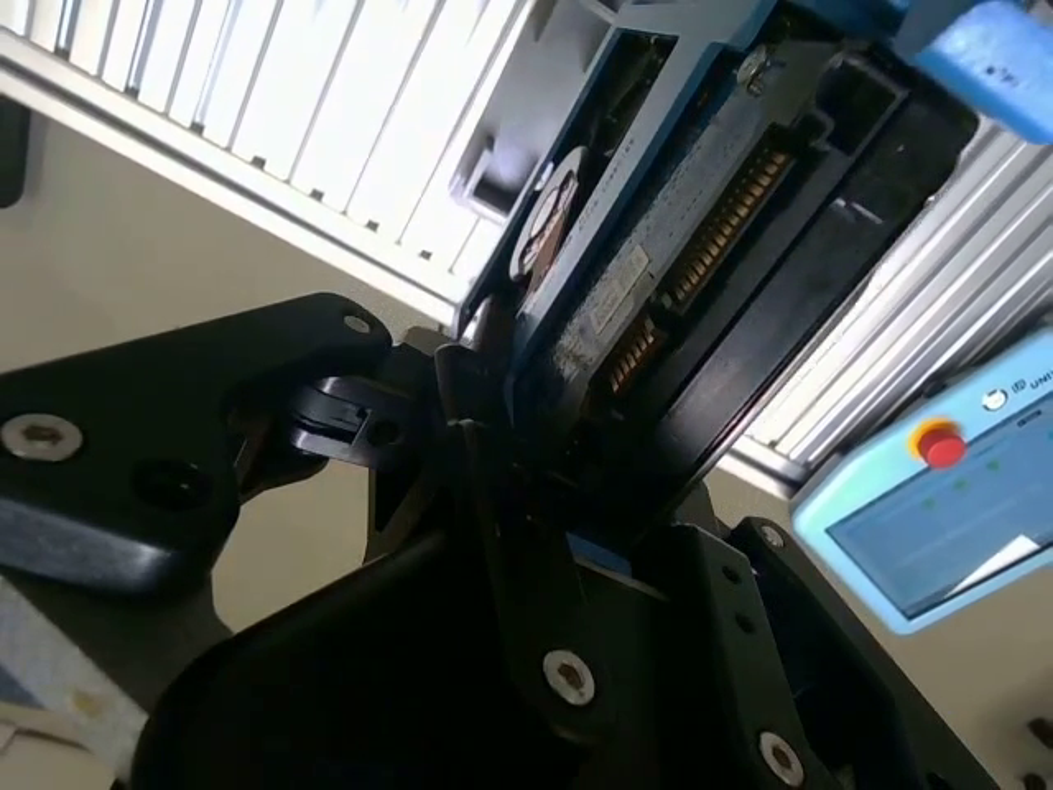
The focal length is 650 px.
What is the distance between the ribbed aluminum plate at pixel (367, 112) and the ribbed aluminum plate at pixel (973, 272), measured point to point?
0.432 meters.
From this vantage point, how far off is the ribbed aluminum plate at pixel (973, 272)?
0.461 meters.
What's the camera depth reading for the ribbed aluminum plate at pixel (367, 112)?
0.402 meters.
